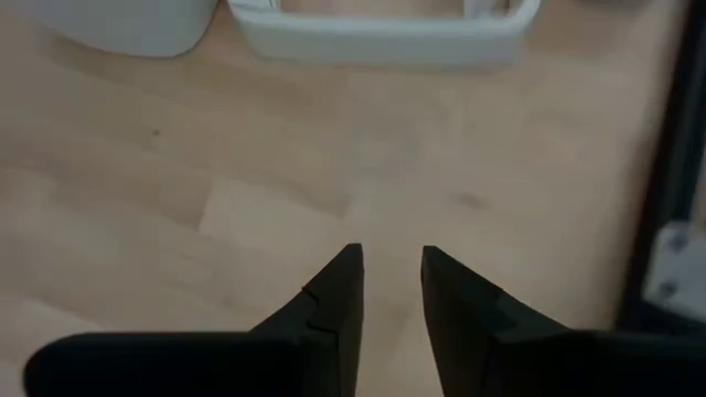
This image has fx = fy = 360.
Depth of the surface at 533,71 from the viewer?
11.0in

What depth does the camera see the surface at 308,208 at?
10.5in

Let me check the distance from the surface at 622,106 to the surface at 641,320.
6.2in

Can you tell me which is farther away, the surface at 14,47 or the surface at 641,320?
the surface at 14,47

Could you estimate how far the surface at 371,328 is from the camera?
9.9in

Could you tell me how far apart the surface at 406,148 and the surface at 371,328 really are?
5.2in

